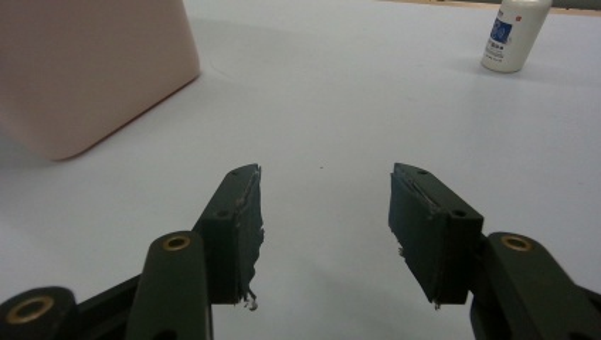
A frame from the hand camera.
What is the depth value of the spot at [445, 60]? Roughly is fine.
27 centimetres
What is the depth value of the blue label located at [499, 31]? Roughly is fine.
23 centimetres
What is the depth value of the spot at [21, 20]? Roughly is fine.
16 centimetres
